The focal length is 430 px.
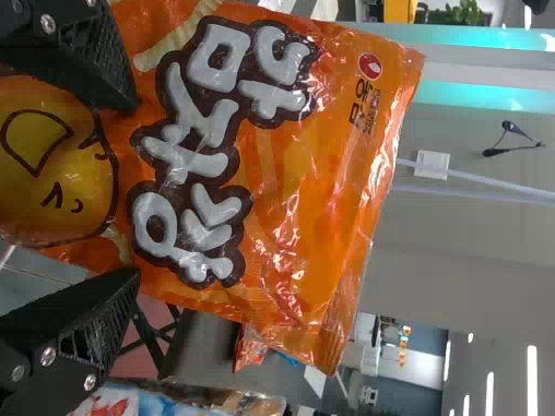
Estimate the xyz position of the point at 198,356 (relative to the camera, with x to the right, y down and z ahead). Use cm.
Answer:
(-16.9, 31.8, 94.4)

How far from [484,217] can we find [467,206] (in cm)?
6.8

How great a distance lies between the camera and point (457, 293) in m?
1.634

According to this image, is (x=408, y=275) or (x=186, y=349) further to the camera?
(x=408, y=275)

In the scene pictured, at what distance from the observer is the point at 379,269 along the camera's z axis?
5.415 feet

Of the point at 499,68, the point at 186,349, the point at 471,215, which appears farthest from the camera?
the point at 471,215

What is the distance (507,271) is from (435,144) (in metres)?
0.518

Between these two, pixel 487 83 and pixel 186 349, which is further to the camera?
pixel 186 349

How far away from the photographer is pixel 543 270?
4.360 ft

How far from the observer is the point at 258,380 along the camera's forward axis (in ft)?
4.277

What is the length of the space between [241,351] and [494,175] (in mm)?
1037

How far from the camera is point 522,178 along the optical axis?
1434 millimetres

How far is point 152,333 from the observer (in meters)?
1.087

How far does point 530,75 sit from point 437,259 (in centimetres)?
133.3

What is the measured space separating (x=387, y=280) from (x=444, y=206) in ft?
1.285

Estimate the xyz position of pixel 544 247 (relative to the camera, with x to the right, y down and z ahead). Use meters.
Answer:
(0.854, 0.127, 1.337)

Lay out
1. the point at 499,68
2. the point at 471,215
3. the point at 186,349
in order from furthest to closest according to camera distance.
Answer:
1. the point at 471,215
2. the point at 186,349
3. the point at 499,68

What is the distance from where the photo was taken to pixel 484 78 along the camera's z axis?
0.759 feet

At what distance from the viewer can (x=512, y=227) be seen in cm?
139.4

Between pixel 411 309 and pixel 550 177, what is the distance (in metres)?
0.809

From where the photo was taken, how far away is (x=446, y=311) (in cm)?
181.3

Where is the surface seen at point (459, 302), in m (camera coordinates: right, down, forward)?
(0.727, 0.381, 1.702)

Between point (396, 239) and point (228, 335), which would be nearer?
point (228, 335)
